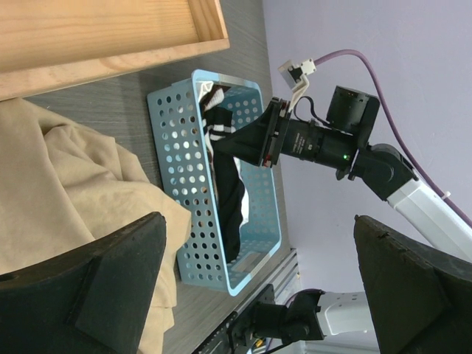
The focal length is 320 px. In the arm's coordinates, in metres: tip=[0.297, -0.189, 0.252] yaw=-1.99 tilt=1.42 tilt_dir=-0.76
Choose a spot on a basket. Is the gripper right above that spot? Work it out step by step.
Basket: at (206, 271)
Going straight down, the gripper lands at: (0, 239)
Gap right in the image ≈ 0.236 m
Gap up in the image ≈ -0.012 m
Image right, in the arm's axes = (cos(yaw), sin(yaw)) = (cos(-1.99), sin(-1.99)) = (-0.407, -0.913)
Image up, in the arm's axes = (-sin(yaw), cos(yaw)) = (0.913, -0.407)
Move = gap right × image right + gap up × image up = 0.236 × (-0.407, -0.913) + (-0.012) × (0.913, -0.407) = (-0.107, -0.211) m
Goal = tip + move = (0.297, -0.189) + (-0.107, -0.211) = (0.190, -0.400) m
Length of the move = √((-0.107)² + (-0.211)²) = 0.237 m
Lined up (within 0.02 m)? 0.237 ≥ 0.02, so no
